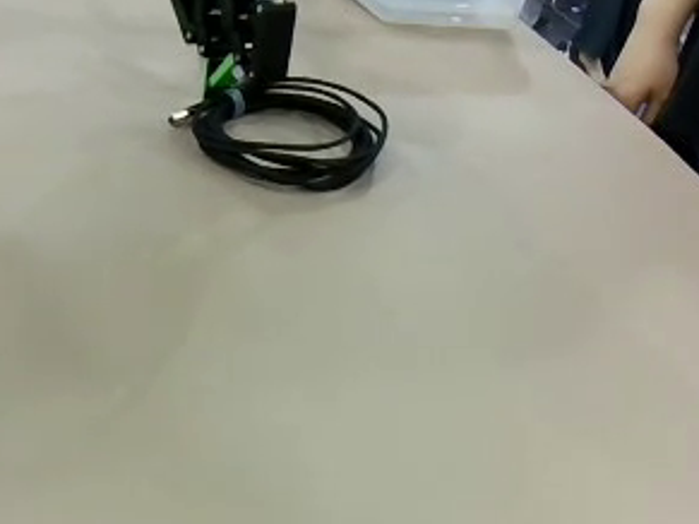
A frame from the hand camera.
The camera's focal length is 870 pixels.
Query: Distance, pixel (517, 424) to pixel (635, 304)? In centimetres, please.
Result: approx 16.2 centimetres
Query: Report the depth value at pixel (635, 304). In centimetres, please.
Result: It's 55.2 centimetres away.
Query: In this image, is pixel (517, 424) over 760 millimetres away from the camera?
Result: No.
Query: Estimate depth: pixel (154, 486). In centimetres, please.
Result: The depth is 36.5 centimetres.
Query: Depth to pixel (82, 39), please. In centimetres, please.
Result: Close to 74.0 centimetres.
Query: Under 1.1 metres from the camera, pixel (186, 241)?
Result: Yes.
